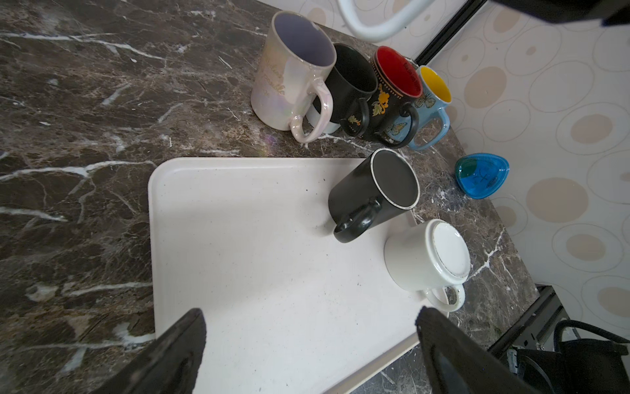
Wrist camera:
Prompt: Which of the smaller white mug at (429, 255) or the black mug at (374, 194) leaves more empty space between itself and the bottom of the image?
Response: The black mug.

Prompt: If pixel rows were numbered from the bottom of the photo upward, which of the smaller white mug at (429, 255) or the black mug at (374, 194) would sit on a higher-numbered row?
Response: The black mug.

